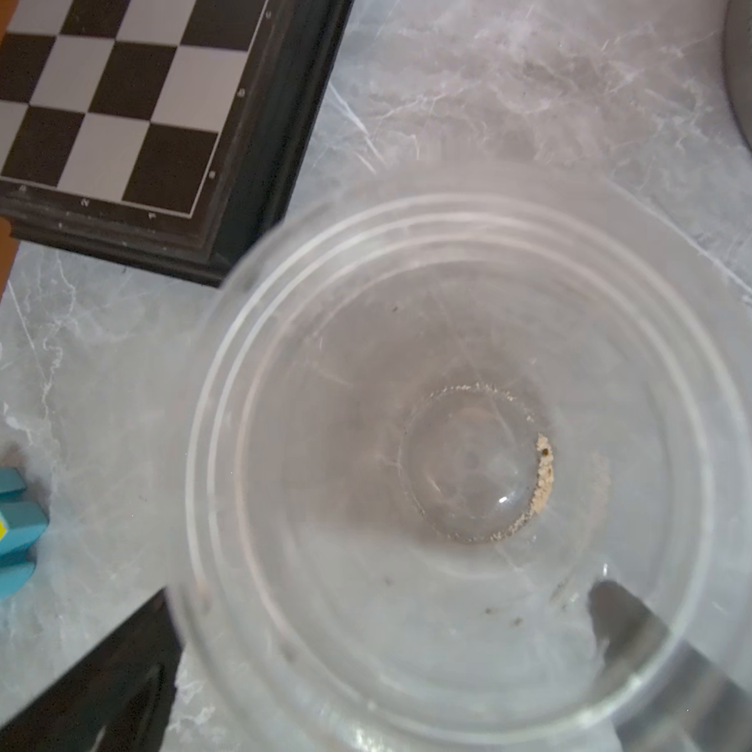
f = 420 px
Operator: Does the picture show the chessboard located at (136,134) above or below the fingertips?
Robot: above
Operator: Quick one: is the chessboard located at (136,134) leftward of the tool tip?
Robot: yep
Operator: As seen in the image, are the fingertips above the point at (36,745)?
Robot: yep
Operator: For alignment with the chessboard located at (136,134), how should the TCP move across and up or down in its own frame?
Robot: 110 mm left, then 91 mm up
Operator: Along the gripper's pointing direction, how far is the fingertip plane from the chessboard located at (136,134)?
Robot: about 141 mm
